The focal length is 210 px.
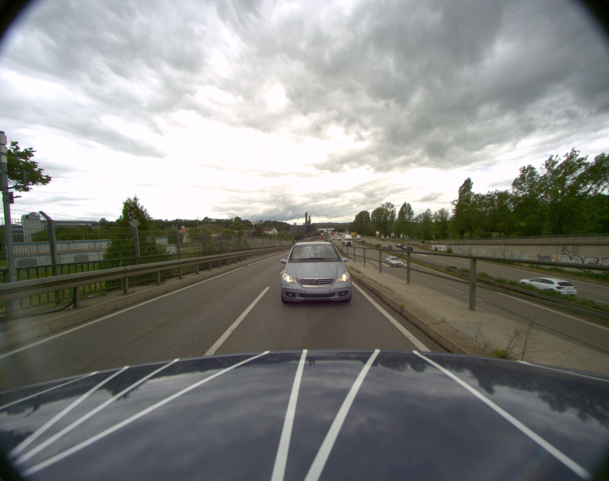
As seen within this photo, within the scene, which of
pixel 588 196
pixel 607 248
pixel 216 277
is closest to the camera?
pixel 216 277

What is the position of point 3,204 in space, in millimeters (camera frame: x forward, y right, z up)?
(4122, -5815, 729)

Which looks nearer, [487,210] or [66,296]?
[66,296]

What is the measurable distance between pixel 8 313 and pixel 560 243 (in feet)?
157

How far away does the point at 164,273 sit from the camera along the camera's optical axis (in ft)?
25.4

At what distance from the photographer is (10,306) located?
374 cm

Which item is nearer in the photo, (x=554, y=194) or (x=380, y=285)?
(x=380, y=285)

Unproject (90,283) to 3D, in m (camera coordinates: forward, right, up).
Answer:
(5.18, -5.22, -0.99)

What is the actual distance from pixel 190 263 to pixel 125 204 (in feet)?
16.9

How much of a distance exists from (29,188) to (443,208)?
93.7m

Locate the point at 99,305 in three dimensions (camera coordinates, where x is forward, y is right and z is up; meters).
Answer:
(5.64, -5.43, -1.65)

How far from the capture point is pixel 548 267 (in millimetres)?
30678

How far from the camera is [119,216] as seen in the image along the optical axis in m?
10.6

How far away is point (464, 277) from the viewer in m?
26.9

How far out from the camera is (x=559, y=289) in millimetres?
19178

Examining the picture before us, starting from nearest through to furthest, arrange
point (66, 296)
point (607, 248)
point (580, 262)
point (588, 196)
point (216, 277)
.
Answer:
point (66, 296)
point (216, 277)
point (607, 248)
point (580, 262)
point (588, 196)

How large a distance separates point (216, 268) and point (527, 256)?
45549 millimetres

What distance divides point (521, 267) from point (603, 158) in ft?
85.7

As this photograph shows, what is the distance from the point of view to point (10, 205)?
4099 millimetres

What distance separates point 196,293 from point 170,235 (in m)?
3.92

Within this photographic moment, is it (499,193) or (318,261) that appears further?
(499,193)

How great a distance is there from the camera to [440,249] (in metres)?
57.4

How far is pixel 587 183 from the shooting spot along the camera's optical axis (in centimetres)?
4243
